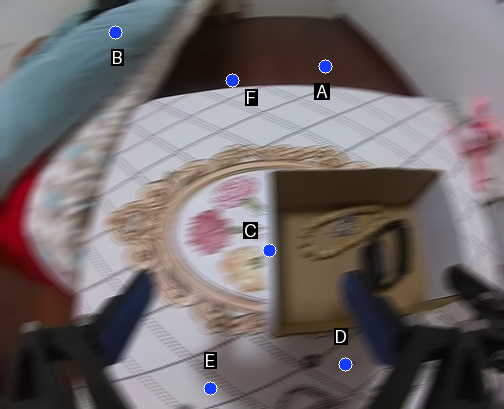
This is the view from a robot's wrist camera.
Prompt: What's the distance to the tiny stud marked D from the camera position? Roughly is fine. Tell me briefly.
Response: About 6 in from the camera.

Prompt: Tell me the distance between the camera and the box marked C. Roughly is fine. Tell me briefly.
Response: Depth: 6 in.

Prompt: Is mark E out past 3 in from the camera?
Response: Yep.

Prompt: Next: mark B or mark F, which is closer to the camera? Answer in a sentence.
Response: It's mark B.

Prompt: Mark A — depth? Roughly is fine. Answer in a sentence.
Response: Mark A sits about 42 in away.

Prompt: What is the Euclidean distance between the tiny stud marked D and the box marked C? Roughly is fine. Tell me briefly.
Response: Straight line: 6 in.

